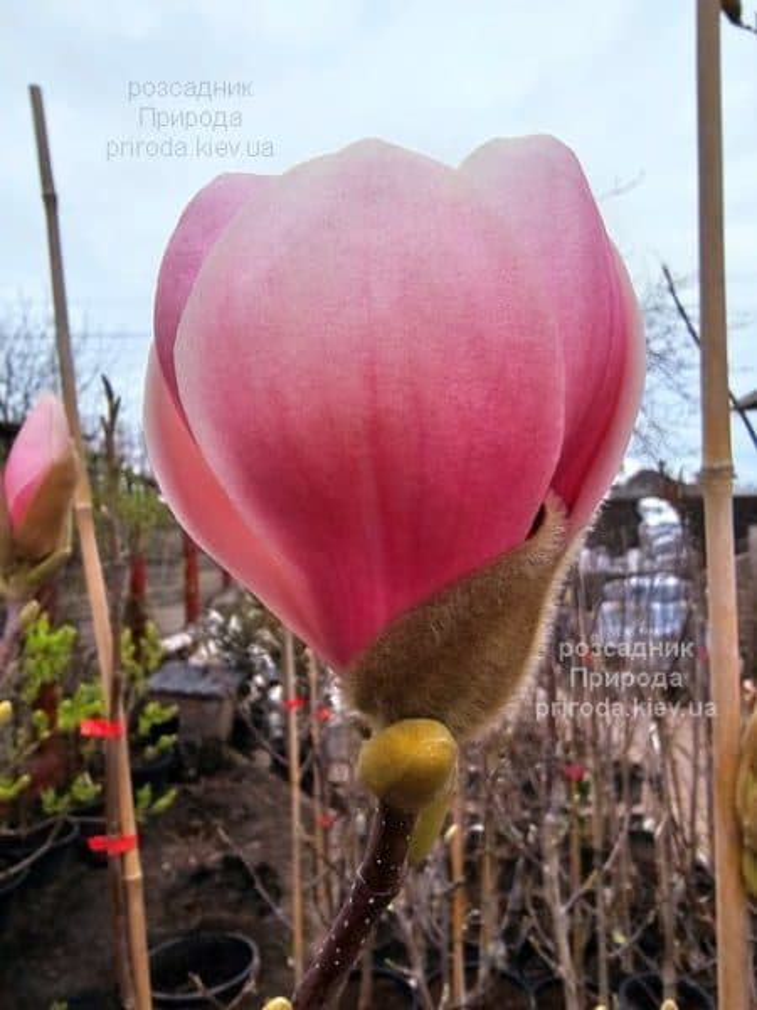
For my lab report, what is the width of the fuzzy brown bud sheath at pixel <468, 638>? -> Around 0.8in
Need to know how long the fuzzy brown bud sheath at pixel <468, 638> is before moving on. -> Around 1.8in
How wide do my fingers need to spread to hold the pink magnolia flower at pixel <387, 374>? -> Around 3.4in
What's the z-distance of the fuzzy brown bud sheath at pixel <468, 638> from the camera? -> Around 9.3in
